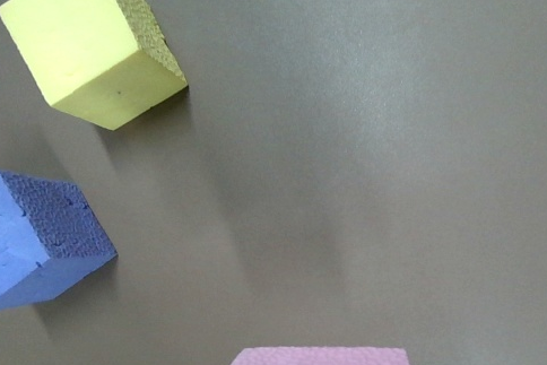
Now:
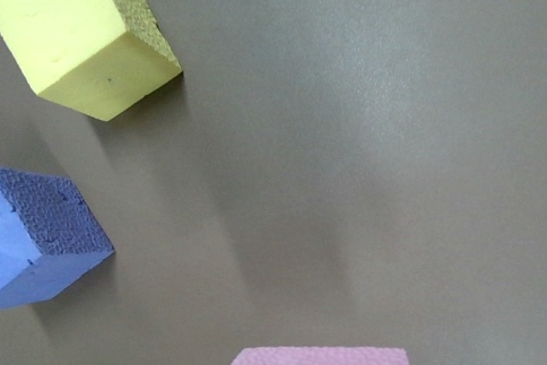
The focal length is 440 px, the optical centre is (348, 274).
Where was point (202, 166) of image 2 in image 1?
[205, 176]
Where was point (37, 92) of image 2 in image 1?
[51, 103]
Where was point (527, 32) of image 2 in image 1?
[513, 60]
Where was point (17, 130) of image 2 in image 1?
[25, 136]
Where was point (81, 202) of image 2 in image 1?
[86, 207]
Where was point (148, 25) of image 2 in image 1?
[157, 42]
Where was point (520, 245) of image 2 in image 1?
[503, 259]
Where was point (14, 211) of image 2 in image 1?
[24, 216]
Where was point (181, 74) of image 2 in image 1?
[186, 87]
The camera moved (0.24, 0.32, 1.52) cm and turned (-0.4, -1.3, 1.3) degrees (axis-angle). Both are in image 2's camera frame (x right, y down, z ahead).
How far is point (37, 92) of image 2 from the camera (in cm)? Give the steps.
Same point in image 1: (51, 103)
Lens distortion: small
Without the rotation = (51, 103) rotated by (0.4, 1.3, -1.3) degrees = (61, 109)
Disparity in x = 61 - 37 = 24 px
Pixels from centre = 61 - 348 = -287 px
Depth = (focal length * move right - pixels from centre * move ahead) / disparity = (440 * 0.24 - (-287) * 1.52) / 24 = (105.6 - (-436.24)) / 24 = 541.84 / 24 = 22.6 cm
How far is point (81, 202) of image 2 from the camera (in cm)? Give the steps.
Same point in image 1: (86, 207)
Lens distortion: small
Without the rotation = (86, 207) rotated by (0.4, 1.3, -1.3) degrees = (98, 211)
Disparity in x = 98 - 81 = 17 px
Pixels from centre = 98 - 348 = -250 px
Depth = (focal length * move right - pixels from centre * move ahead) / disparity = (440 * 0.24 - (-250) * 1.52) / 17 = (105.6 - (-380)) / 17 = 485.6 / 17 = 28.6 cm
